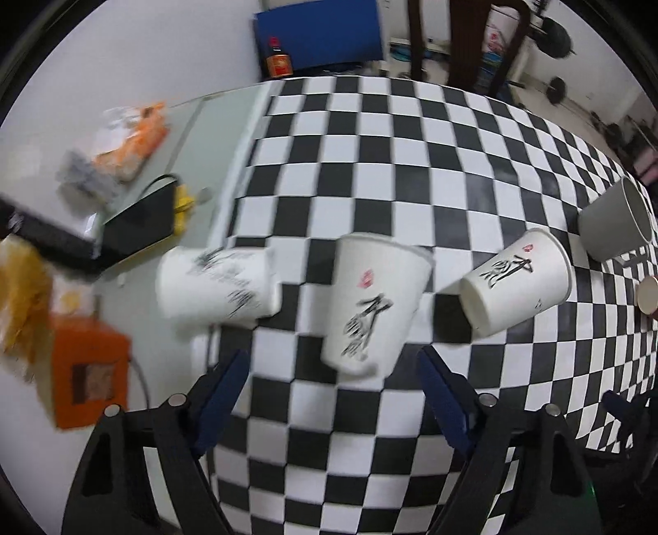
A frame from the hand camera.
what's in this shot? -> A wide-angle view of a table with a black and white checkered cover, several pale cups on it, dark gripper parts at the bottom edge and assorted clutter to the left.
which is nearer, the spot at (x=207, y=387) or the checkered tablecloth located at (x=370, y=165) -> The spot at (x=207, y=387)
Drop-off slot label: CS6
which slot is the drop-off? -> The drop-off slot is CS6.
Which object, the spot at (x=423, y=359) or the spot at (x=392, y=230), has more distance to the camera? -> The spot at (x=392, y=230)
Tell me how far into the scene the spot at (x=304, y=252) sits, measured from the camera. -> About 22.7 cm
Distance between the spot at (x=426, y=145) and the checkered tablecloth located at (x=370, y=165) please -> About 7.3 cm
